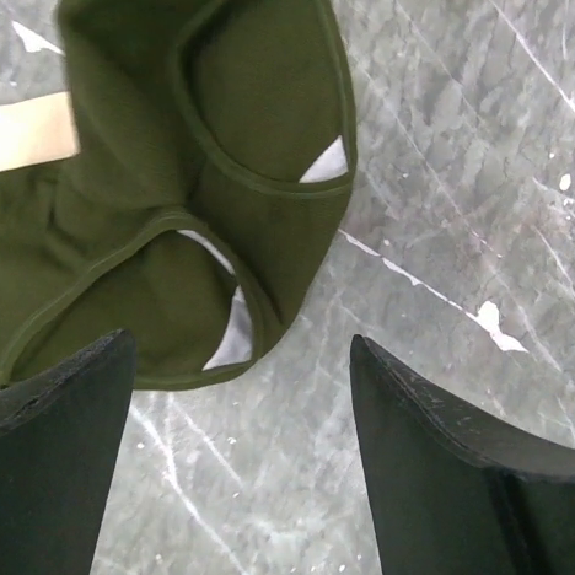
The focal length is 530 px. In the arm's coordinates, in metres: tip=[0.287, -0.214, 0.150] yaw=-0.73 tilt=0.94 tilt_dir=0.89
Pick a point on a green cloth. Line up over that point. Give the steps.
Green cloth: pixel (208, 74)
Going straight down, the gripper lands at: (265, 329)
Gap right in the image ~ -0.032 m
Gap up in the image ~ 0.135 m
Image right, in the arm's axes = (cos(yaw), sin(yaw)) = (cos(-0.73), sin(-0.73)) = (0.745, -0.667)
Image up, in the arm's axes = (-sin(yaw), cos(yaw)) = (0.667, 0.745)
Move = gap right * image right + gap up * image up = -0.032 * (0.745, -0.667) + 0.135 * (0.667, 0.745) = (0.066, 0.122) m
New position = tip + move = (0.287, -0.214) + (0.066, 0.122) = (0.353, -0.092) m
Distance to move = sqrt(0.066**2 + 0.122**2) = 0.139 m
Lined up before moving (within 0.02 m)? 0.139 >= 0.02, so no
